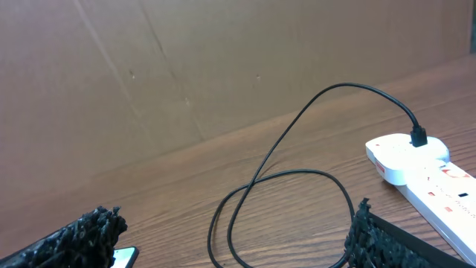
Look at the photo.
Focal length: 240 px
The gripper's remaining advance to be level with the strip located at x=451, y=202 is 4.6 inches.
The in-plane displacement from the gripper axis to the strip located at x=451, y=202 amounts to 8.4 inches right and 3.6 inches down.
